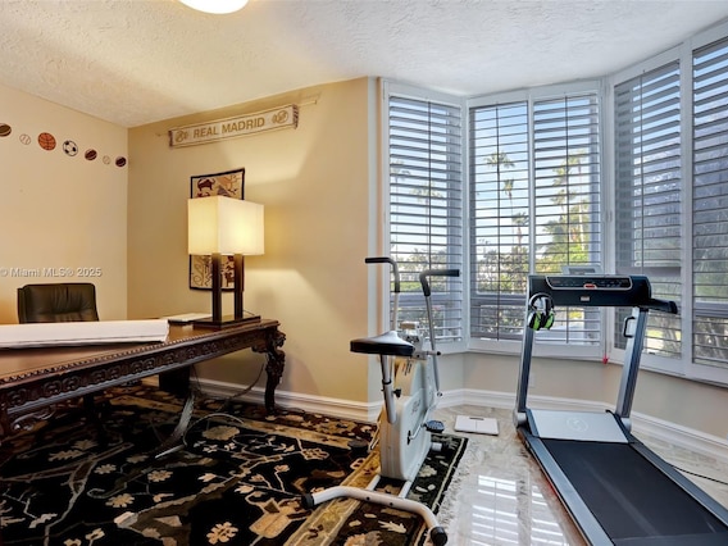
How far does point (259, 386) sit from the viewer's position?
3.13 metres

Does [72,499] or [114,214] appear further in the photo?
[114,214]

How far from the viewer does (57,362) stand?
1516 mm

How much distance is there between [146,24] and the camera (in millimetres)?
2125

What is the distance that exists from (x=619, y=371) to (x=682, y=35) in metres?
2.11

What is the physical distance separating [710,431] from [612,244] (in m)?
1.24

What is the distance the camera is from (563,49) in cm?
249

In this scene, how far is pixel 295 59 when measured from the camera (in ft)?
8.26

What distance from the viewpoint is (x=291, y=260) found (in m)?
3.00

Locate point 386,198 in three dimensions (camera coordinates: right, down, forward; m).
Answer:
(0.16, -0.53, 2.84)

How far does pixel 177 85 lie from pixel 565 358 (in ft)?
11.2

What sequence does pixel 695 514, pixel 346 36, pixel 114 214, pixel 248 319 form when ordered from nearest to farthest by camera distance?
pixel 695 514
pixel 346 36
pixel 248 319
pixel 114 214

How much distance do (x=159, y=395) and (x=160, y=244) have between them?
1.31 m

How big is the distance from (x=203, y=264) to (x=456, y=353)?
2.19 meters

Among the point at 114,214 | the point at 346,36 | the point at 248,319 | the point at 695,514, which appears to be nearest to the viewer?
the point at 695,514

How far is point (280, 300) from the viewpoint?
3.04 meters

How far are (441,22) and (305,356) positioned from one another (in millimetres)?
2303

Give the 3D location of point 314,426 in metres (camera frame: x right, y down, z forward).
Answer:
(-0.33, 1.02, 2.64)

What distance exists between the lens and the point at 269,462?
83.1 inches

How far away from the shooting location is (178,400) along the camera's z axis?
10.2 feet

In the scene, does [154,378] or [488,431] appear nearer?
[488,431]

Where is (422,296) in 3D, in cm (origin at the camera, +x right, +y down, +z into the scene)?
(43, 18, 298)

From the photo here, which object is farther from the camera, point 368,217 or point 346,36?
point 368,217
